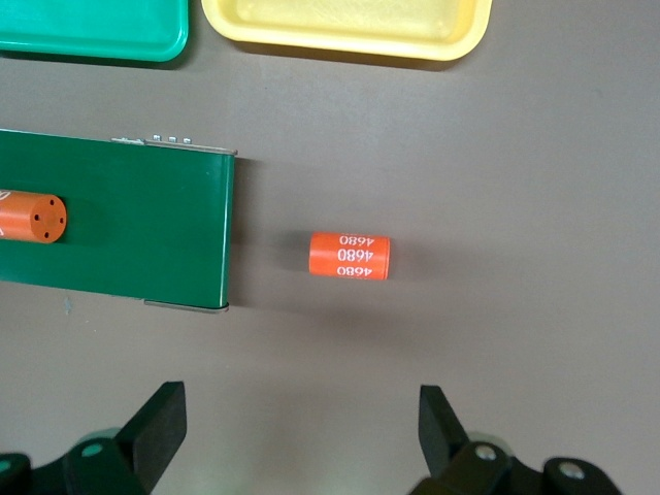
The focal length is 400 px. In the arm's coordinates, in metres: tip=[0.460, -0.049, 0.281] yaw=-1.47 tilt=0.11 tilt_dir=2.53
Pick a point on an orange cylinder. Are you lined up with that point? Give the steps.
Orange cylinder: pixel (351, 257)
Where the gripper would land: (336, 262)
Gap right in the image ~ 0.015 m
Gap up in the image ~ 0.006 m
Image right, in the arm's axes = (cos(yaw), sin(yaw)) = (cos(-1.47), sin(-1.47)) = (0.101, -0.995)
Image up, in the arm's axes = (-sin(yaw), cos(yaw)) = (0.995, 0.101)
Move = gap right * image right + gap up * image up = 0.015 * (0.101, -0.995) + 0.006 * (0.995, 0.101) = (0.007, -0.014) m
New position = tip + move = (0.460, -0.049) + (0.007, -0.014) = (0.467, -0.063) m
Distance to move = sqrt(0.007**2 + (-0.014)**2) = 0.016 m
Lined up (within 0.02 m)? 0.016 < 0.02, so yes
